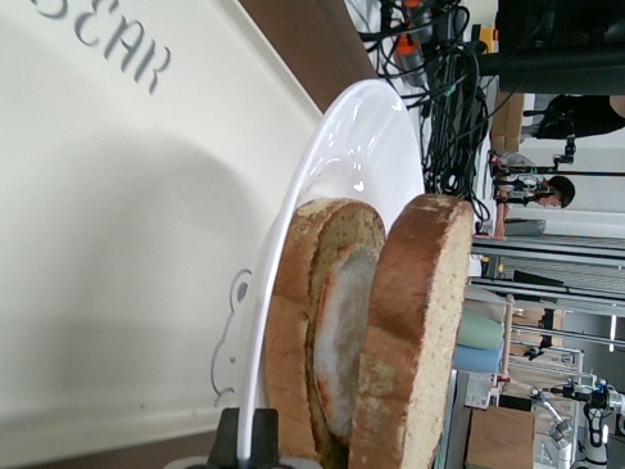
Query: Could you tell me how far apart the spot at pixel column 164, row 454 and the spot at pixel column 51, row 203 really are?
Result: 17.1 cm
Query: What distance separates the top slice at column 421, row 320 from the spot at pixel column 21, row 397?
Result: 16.5 cm
